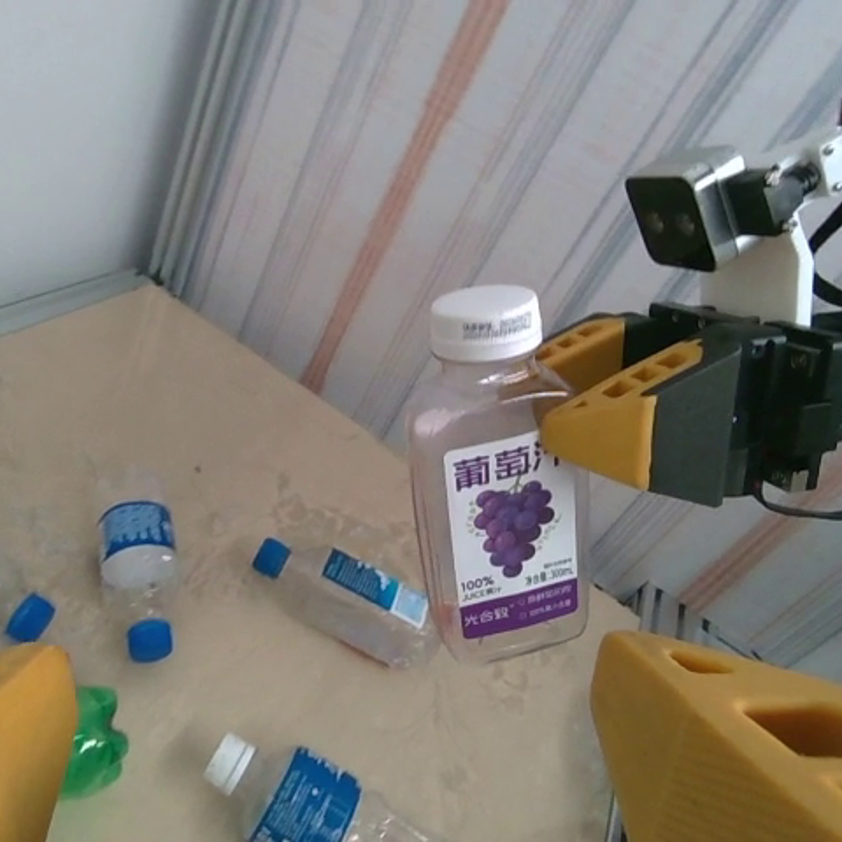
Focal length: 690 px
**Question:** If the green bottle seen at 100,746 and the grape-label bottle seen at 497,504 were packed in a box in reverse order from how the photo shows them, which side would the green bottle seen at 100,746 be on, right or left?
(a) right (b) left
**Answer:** (a) right

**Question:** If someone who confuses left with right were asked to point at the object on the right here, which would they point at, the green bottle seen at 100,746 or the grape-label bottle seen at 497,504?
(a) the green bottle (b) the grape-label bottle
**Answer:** (a) the green bottle

